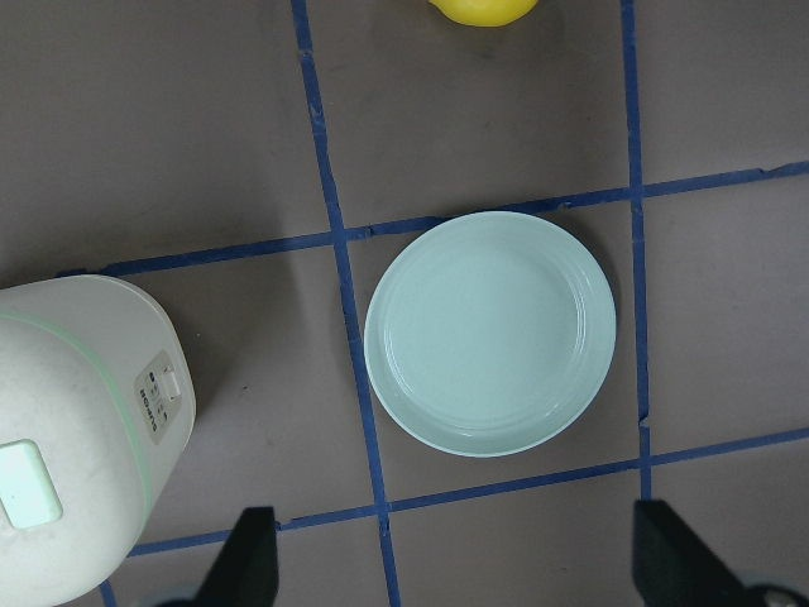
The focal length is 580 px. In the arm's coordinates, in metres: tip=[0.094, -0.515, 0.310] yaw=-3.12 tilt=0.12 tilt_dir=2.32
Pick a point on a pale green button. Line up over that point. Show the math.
Pale green button: at (29, 498)
Where the gripper would land: (393, 309)
Offset right in the picture ≈ -0.189 m
Offset up in the picture ≈ -0.056 m
Picture right, in the arm's axes = (cos(yaw), sin(yaw)) = (cos(-3.12), sin(-3.12)) = (-1.000, -0.022)
Picture up, in the arm's axes = (-sin(yaw), cos(yaw)) = (0.022, -1.000)
Move = offset right × picture right + offset up × picture up = -0.189 × (-1.000, -0.022) + (-0.056) × (0.022, -1.000) = (0.188, 0.060) m
New position = tip + move = (0.094, -0.515) + (0.188, 0.060) = (0.282, -0.455) m
Length of the move = √(0.188² + 0.060²) = 0.197 m
Lined up already (within 0.02 m)? 0.197 ≥ 0.02, so no
